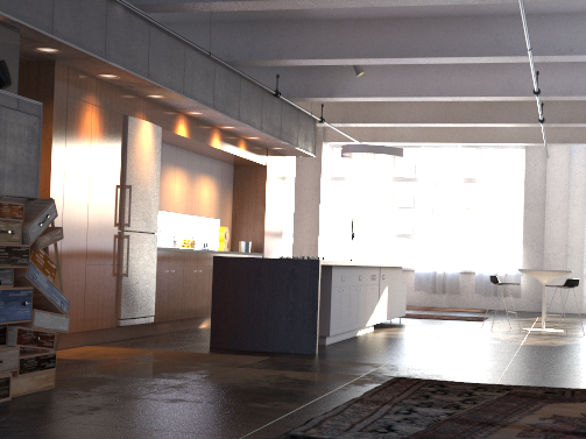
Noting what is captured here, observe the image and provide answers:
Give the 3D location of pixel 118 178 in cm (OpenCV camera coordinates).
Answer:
(-186, -43, 1101)

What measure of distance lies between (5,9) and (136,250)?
405 centimetres

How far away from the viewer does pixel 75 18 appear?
893 cm

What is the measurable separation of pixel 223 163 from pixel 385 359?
657 cm

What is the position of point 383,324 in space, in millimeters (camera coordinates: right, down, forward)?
(1425, 1646, 16135)

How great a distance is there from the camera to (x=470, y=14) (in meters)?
12.4

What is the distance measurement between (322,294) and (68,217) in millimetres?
3098

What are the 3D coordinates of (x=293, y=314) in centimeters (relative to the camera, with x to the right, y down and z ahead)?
(0, 97, 1048)

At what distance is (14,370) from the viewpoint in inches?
259

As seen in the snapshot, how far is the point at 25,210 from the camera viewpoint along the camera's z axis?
272 inches

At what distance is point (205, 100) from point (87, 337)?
3.25 m

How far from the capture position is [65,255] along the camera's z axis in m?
9.88

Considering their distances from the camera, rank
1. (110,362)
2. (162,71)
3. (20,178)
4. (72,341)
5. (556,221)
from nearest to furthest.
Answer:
(20,178) → (110,362) → (72,341) → (162,71) → (556,221)

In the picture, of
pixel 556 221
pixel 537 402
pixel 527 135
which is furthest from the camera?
pixel 556 221

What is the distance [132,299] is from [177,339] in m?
0.78

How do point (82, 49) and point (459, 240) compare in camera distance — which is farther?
point (459, 240)

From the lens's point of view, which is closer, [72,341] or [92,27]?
[92,27]

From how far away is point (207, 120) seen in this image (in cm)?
1337

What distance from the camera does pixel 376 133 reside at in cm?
2153

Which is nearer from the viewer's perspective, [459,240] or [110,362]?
[110,362]

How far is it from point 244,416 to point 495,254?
18.0 m

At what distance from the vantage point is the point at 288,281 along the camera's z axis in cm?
1050

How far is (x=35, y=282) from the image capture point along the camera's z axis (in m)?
6.87
